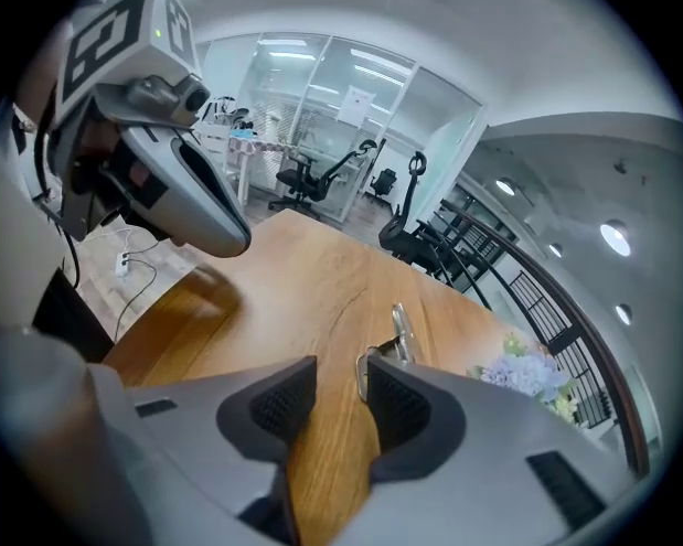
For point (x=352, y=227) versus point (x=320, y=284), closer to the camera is point (x=320, y=284).
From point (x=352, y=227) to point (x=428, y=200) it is 1.17 metres.
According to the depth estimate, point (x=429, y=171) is 2.15 metres from the camera.
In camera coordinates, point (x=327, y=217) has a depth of 2.50 metres.
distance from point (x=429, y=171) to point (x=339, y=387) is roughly 2.93 metres
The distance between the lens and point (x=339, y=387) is 0.11 metres.
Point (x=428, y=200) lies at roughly 1.94 metres from the camera.
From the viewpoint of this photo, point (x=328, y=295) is 0.17 metres away.
